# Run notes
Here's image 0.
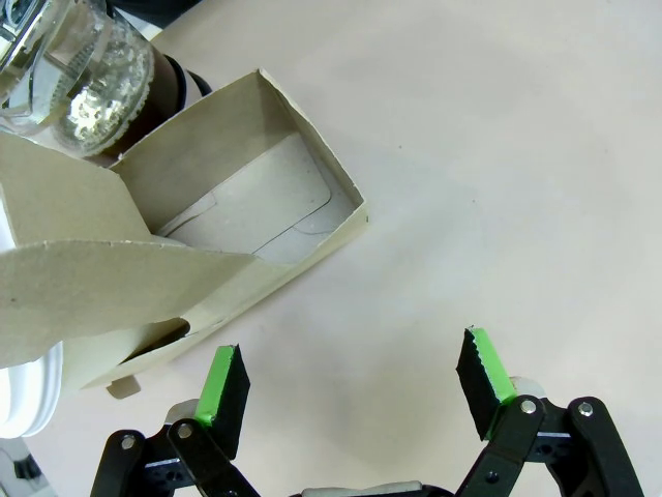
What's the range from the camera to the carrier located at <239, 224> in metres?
0.250 m.
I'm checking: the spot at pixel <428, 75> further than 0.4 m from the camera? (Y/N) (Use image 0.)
N.
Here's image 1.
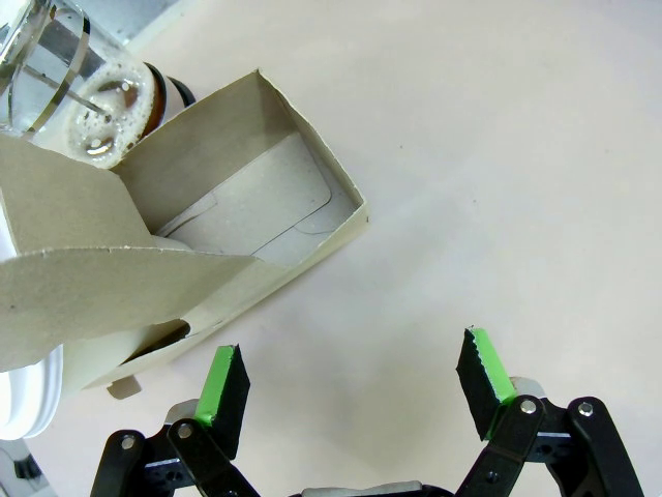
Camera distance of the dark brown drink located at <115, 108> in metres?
Estimated at 0.176 m.
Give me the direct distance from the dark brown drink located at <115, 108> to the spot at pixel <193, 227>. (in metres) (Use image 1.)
About 0.103 m, straight-line.
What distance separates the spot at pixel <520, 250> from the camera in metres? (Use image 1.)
About 0.223 m.
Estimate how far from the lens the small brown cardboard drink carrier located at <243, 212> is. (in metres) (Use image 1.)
The depth is 0.250 m.
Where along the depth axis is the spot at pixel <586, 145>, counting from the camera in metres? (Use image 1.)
Its depth is about 0.219 m.
